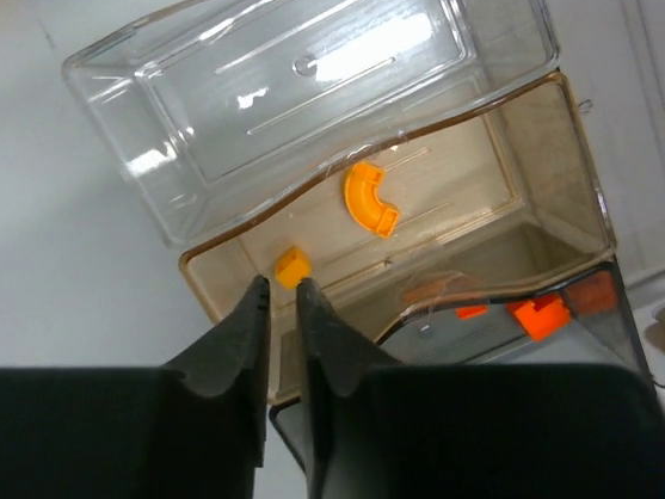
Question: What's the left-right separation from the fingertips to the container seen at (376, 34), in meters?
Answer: 0.044 meters right

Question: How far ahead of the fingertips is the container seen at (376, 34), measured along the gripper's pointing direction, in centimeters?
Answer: approx. 12.8 centimeters

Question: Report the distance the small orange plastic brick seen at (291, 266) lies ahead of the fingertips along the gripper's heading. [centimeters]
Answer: approx. 5.6 centimeters

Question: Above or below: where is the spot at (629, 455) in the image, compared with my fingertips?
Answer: below

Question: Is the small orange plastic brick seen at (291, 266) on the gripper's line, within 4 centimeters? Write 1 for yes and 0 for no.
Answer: 0

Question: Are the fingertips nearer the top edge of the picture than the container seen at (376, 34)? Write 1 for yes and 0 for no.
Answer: 0

